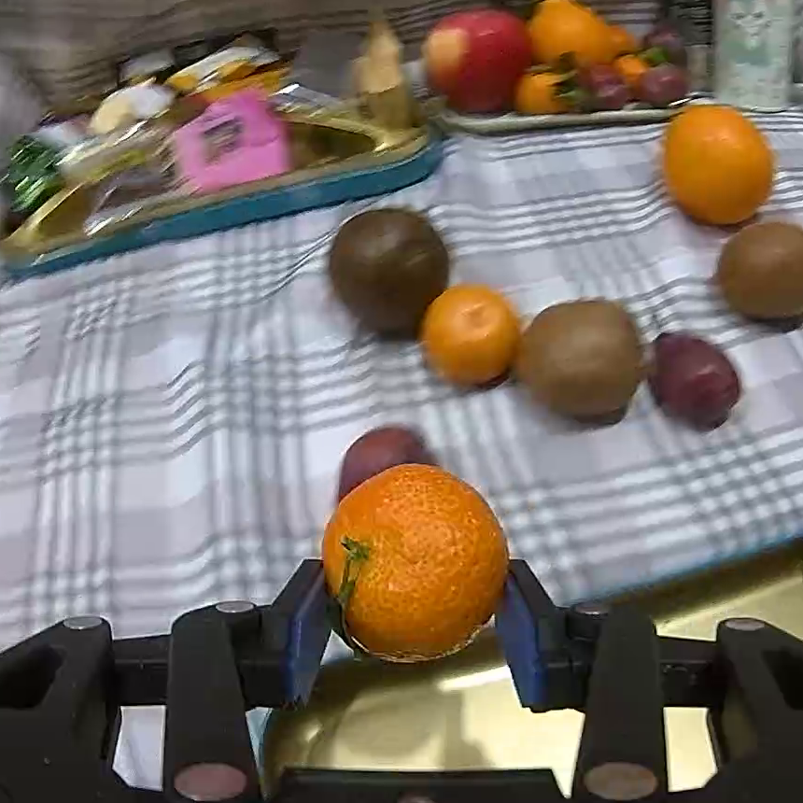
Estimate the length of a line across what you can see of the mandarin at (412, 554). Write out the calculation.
Actual size ~ 4.1 cm
Edge pixels: (381, 472), (451, 654)
Size in pixels = sqrt((451 - 381)**2 + (654 - 472)**2) = 195 px
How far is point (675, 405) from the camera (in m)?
0.296
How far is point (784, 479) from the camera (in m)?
0.279
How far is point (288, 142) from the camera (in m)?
0.412
